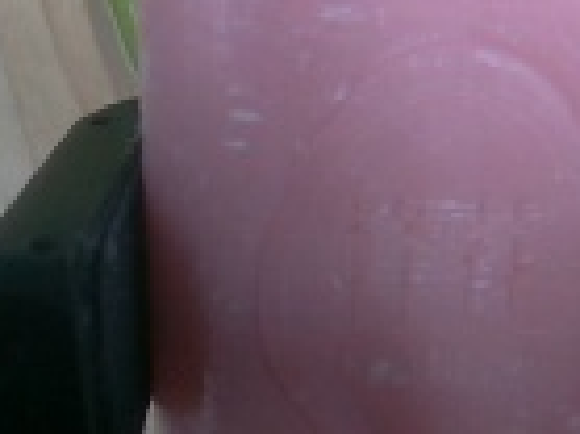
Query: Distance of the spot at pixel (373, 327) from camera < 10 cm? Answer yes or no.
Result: Yes
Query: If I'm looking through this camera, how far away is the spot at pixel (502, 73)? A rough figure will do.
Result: Roughly 6 cm.
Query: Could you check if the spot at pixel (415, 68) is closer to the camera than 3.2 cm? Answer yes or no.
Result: No
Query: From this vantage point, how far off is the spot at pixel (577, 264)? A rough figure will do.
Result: Approximately 7 cm.
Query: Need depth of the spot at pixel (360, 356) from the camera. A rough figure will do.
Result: That's 7 cm.
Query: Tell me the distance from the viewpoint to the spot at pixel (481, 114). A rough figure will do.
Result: About 7 cm.
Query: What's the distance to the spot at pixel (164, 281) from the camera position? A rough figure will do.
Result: I'd say 8 cm.
